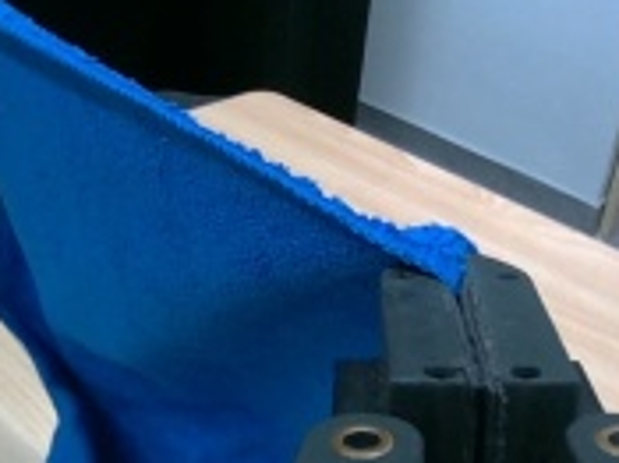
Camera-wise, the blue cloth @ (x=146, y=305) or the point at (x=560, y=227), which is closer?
the blue cloth @ (x=146, y=305)
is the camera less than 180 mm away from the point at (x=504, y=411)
yes
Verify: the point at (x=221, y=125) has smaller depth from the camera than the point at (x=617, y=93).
yes
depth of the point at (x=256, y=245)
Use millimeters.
150 mm
